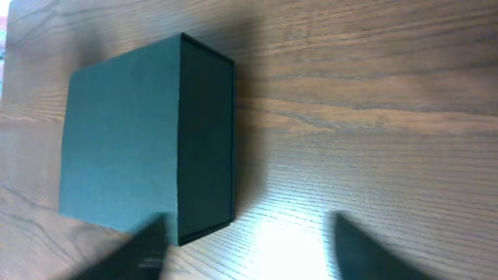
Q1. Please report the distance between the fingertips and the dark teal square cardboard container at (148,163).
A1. 6.3 in

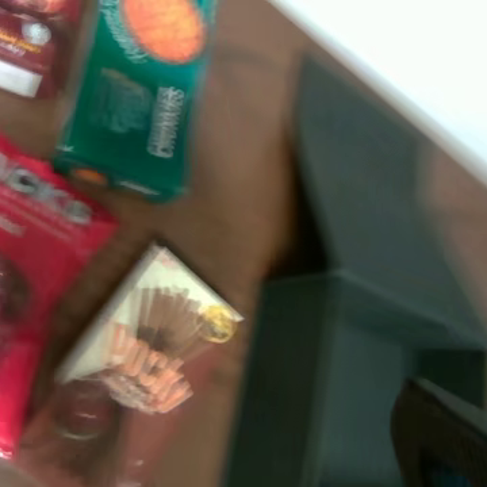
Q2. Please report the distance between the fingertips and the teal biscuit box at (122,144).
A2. 7.6 in

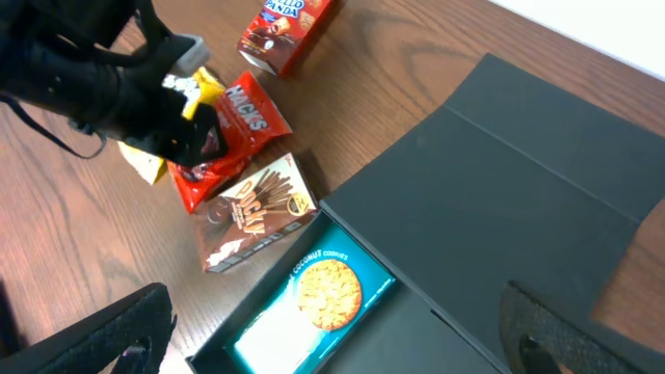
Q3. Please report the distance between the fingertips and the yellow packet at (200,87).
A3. 17.2 in

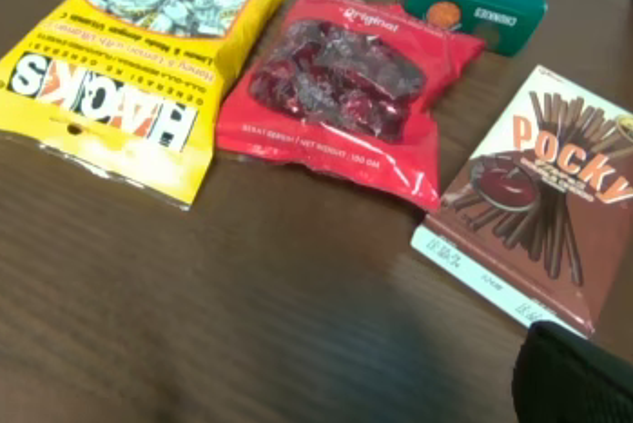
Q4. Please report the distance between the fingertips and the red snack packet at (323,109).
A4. 7.5 in

